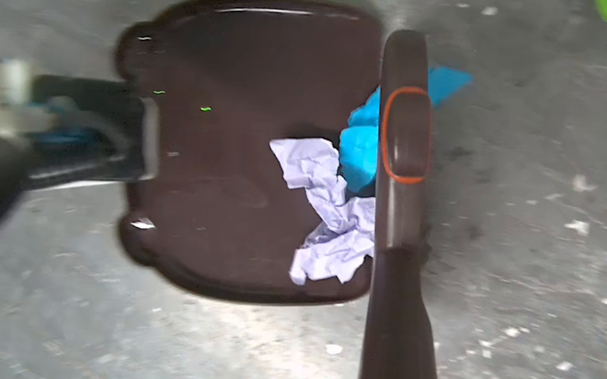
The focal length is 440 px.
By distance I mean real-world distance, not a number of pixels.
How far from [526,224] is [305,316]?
0.491 ft

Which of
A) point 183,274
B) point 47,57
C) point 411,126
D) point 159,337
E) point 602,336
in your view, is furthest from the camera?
point 47,57

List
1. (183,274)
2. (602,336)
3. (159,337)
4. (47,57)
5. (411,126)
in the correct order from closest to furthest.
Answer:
(411,126) → (602,336) → (183,274) → (159,337) → (47,57)

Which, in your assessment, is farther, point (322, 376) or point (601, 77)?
point (322, 376)

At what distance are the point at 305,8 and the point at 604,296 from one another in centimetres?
24.4

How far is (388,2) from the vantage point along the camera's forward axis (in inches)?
10.69

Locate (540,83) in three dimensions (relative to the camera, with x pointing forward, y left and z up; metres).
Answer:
(0.244, -0.142, 0.060)

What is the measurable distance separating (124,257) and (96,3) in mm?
161

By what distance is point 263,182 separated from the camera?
281 mm

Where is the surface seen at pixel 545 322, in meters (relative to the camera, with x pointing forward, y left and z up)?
(0.240, -0.147, -0.076)

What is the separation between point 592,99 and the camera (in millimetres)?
235

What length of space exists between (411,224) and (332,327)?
0.15 m

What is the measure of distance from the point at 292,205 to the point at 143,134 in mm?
120

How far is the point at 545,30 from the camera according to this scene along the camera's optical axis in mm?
243

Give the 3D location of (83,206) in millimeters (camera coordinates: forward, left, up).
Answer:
(331, 142, -12)

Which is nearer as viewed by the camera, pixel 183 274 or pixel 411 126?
pixel 411 126

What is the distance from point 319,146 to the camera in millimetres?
269

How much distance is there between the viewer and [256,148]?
0.28 metres

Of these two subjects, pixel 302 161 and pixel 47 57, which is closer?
pixel 302 161

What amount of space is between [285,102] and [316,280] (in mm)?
105

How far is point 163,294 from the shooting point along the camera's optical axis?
313 millimetres

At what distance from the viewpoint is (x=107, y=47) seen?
12.87 inches

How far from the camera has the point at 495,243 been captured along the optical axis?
9.85 inches
